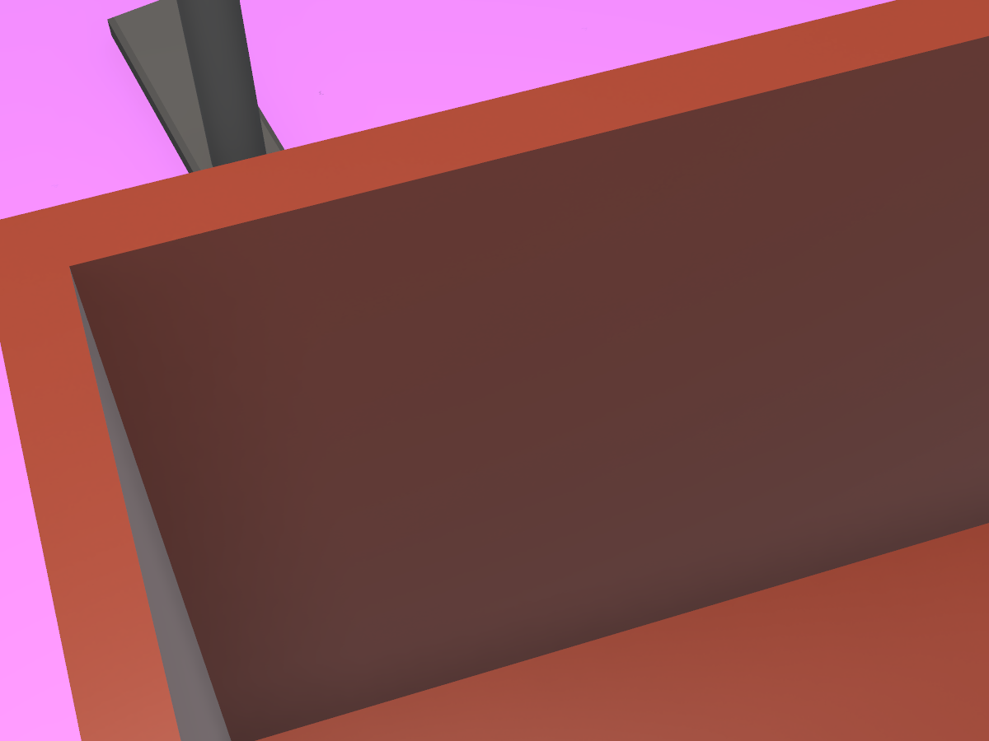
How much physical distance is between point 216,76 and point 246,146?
0.113 feet

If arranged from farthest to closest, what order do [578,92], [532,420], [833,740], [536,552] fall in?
[833,740], [536,552], [532,420], [578,92]

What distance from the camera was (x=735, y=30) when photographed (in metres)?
0.638

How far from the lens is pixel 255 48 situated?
635 millimetres

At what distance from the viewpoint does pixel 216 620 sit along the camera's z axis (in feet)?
1.409

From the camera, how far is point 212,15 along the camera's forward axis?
526 mm

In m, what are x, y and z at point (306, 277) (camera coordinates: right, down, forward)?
(-0.034, -0.017, 0.333)

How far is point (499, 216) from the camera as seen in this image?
336 millimetres

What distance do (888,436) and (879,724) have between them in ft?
0.281

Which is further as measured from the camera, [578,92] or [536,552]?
[536,552]

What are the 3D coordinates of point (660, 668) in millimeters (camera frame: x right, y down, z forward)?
(46, 82, 503)

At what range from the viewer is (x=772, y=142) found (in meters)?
0.343

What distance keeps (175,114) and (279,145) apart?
38 millimetres

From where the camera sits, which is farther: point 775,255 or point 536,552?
point 536,552

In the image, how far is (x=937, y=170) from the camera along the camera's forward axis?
36.8 cm

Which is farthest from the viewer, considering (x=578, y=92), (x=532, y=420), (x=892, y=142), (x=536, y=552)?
(x=536, y=552)

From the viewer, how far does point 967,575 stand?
0.518 m

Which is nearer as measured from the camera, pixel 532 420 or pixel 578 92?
pixel 578 92

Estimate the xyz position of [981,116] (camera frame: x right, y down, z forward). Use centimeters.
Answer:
(9.5, -5.0, 35.8)

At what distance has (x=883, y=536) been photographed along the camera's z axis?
0.511 metres

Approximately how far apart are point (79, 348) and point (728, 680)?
0.256 metres

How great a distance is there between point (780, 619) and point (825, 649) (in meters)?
0.015

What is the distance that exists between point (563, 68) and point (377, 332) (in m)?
0.295
